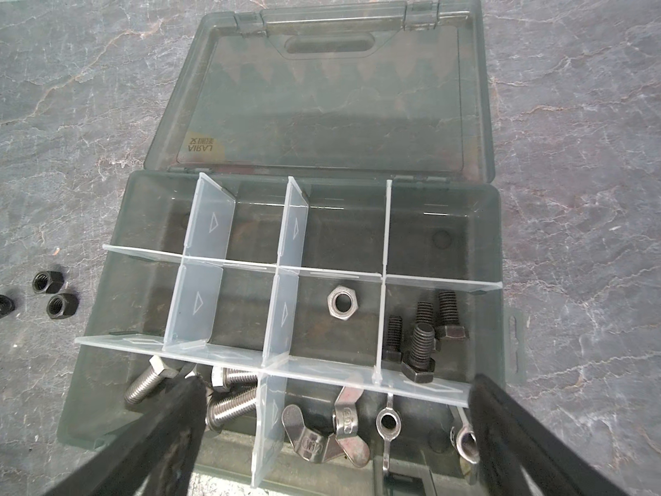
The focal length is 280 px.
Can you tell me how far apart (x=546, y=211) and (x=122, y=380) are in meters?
0.39

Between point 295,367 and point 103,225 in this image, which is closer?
point 295,367

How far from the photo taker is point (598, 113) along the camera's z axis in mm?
233

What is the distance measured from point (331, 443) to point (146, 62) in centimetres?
42.8

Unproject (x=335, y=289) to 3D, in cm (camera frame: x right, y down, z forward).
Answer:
(0.5, 3.1, 22.5)

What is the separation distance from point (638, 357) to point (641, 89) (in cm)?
21.2

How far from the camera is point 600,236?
21.5 cm

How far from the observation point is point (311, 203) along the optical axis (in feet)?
0.83

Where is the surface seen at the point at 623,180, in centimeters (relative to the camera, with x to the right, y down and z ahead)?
(24.1, -5.2, 21.9)

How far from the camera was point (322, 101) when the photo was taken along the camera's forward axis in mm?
280

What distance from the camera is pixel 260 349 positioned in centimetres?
24.0

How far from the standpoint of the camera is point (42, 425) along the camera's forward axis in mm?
263

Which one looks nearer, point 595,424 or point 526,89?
point 595,424

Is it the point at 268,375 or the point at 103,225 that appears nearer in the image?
the point at 268,375

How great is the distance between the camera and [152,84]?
32.5cm

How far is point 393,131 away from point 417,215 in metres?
0.08

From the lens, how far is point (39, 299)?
291 millimetres

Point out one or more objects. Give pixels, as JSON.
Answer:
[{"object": "box", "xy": [495, 257]}]
